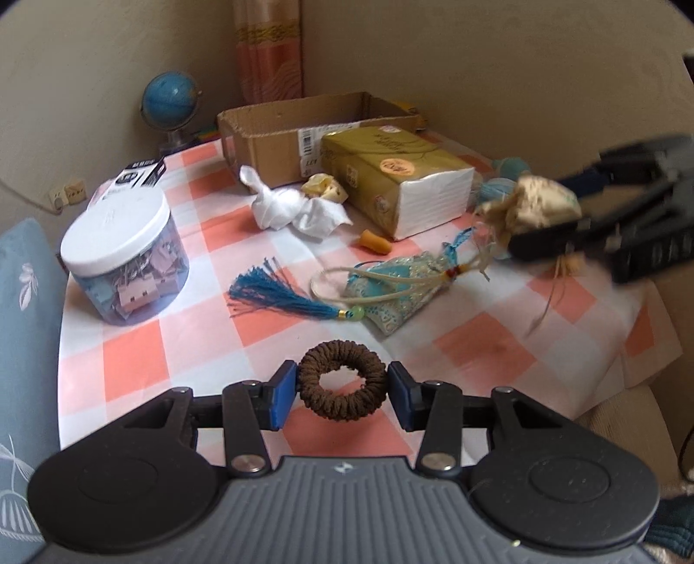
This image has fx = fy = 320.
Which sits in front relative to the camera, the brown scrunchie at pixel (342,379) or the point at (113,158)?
the brown scrunchie at pixel (342,379)

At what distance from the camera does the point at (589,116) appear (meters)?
0.268 metres

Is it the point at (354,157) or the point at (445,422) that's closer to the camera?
the point at (445,422)

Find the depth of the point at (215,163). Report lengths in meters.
0.408 metres

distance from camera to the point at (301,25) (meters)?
0.701 metres

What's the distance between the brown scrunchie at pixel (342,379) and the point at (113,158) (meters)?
1.311 metres

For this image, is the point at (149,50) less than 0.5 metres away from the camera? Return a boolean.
false

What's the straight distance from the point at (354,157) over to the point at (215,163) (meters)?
0.236 metres

